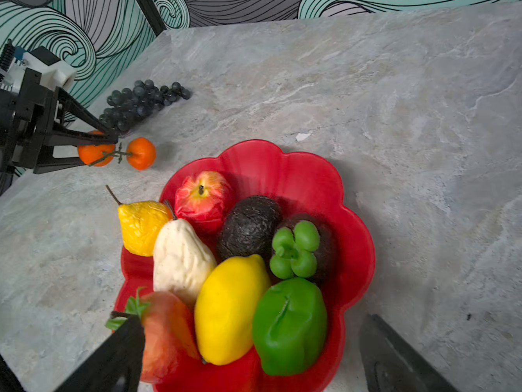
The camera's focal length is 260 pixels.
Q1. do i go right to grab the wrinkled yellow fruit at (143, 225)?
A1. No

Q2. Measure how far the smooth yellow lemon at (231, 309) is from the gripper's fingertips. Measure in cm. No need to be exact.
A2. Around 12 centimetres

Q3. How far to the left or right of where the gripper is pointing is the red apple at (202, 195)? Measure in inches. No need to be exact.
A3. Left 2 inches

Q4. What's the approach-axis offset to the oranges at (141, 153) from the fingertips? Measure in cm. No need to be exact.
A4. Around 29 centimetres

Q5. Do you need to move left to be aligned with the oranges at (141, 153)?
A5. Yes

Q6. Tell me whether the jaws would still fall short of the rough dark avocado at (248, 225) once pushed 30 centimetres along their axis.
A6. No

